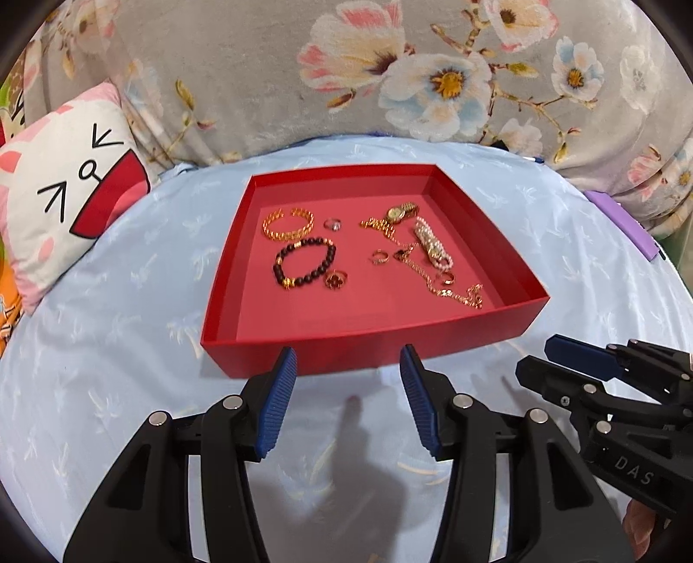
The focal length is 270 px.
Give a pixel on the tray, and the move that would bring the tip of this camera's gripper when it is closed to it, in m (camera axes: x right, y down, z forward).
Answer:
(363, 347), offset (0.010, 0.004, 0.024)

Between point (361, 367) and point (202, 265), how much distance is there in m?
0.198

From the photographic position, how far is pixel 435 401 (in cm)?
7.8

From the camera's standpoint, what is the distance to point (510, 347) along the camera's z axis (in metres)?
0.185

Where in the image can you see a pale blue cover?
(108, 325)

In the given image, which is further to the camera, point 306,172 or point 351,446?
point 306,172

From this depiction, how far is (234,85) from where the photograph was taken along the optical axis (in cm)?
33.8

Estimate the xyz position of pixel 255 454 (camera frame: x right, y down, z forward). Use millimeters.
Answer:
(-26, 50, 62)

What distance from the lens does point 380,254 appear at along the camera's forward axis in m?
0.262

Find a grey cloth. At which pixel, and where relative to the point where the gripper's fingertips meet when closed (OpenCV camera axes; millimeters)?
[260,87], offset (-149, -370, 222)

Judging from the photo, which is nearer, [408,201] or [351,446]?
[351,446]

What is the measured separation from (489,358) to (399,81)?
44.8 cm

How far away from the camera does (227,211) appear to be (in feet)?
1.045

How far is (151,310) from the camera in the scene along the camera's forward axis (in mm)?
211

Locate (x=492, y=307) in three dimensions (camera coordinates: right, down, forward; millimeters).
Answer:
(130, 24, 212)

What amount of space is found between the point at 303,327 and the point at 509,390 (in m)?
0.167

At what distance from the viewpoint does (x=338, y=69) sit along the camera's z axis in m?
0.342

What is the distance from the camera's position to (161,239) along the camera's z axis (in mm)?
293

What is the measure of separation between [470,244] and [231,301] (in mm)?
243

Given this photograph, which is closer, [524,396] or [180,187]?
[524,396]
